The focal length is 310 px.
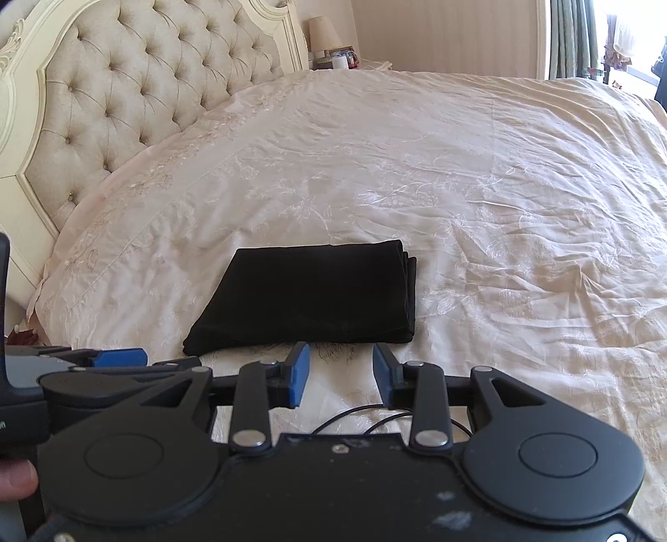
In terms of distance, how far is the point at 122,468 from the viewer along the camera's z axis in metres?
0.038

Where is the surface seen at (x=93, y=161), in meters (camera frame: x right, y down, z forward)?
(-0.791, -0.354, 0.697)

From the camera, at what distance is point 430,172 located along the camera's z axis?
62.3cm

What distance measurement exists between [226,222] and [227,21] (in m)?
1.096

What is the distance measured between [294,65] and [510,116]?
4.153 ft

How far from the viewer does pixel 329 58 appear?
1.654 meters

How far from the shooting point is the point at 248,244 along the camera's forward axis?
0.551 metres

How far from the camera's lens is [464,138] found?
73.1 cm

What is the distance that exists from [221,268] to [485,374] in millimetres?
511

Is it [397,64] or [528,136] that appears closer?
[528,136]

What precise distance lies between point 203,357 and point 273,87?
3.779 ft

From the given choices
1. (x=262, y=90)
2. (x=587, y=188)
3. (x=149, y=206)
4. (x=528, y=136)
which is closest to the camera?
(x=587, y=188)

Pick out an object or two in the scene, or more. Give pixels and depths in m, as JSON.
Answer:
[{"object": "pants", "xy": [309, 300], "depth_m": 0.425}]

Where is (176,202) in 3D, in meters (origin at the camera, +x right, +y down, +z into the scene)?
(-0.392, -0.166, 0.645)

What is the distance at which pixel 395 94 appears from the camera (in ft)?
3.383

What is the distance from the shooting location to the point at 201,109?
1029 millimetres

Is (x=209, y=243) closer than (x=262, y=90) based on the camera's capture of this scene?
Yes

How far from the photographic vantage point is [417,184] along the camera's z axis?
59.6cm
